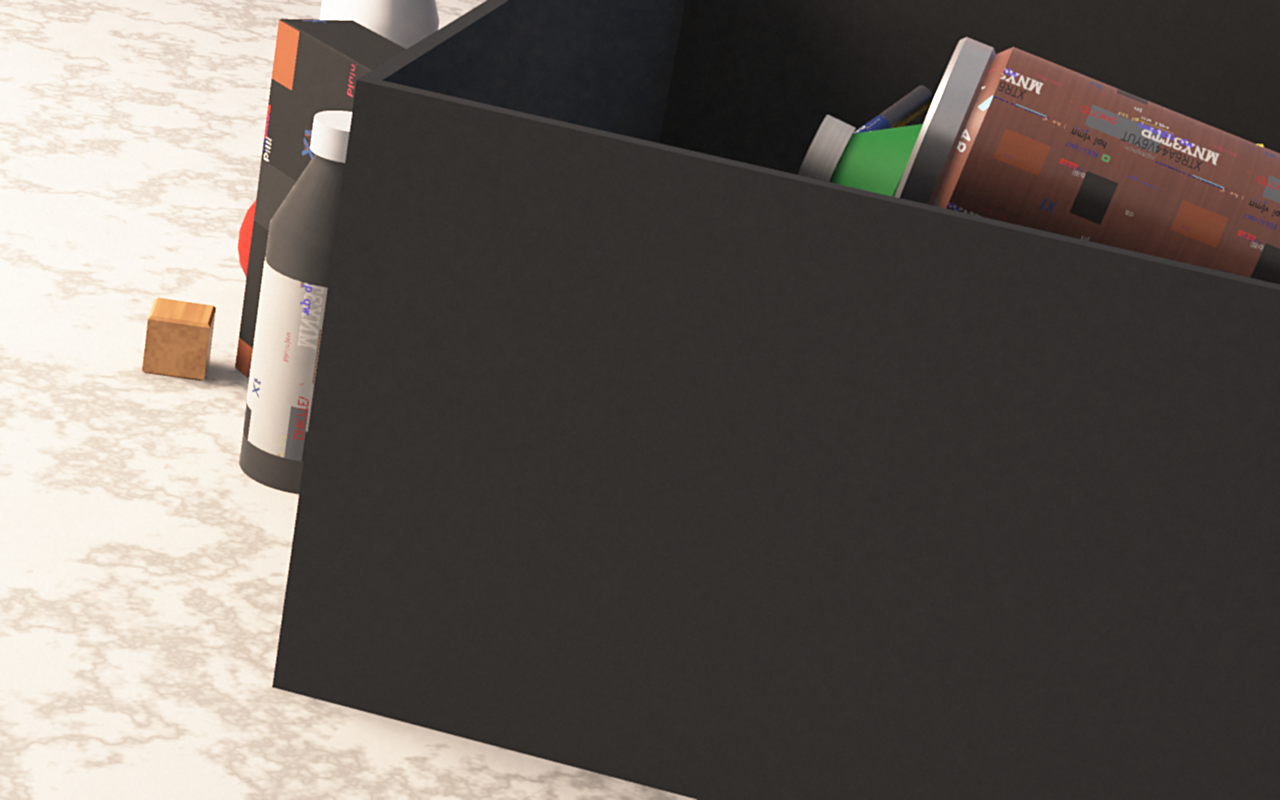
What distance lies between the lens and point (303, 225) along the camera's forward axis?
3.223 feet

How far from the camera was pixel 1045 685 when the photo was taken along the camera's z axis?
2.625ft

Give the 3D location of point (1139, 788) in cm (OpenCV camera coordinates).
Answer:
(16.3, 12.7, 80.5)

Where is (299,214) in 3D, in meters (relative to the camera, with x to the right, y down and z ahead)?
(-0.136, -0.074, 0.984)

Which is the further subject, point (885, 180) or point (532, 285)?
point (885, 180)

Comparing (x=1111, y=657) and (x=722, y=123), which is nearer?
(x=1111, y=657)

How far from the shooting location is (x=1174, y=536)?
0.775m

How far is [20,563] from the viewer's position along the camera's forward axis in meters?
0.915

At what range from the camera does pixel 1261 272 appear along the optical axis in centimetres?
90.9

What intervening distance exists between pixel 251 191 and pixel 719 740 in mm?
657

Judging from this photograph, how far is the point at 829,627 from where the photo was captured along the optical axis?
0.810 m

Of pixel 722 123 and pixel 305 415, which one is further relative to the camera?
pixel 722 123

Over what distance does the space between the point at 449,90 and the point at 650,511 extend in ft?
0.585

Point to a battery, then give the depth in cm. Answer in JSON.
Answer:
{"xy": [901, 111], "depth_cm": 110.4}

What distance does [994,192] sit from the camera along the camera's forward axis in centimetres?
92.1

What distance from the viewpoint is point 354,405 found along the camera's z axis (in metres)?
0.820

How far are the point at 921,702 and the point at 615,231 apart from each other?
7.31 inches

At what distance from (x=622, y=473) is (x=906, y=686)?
0.117 m
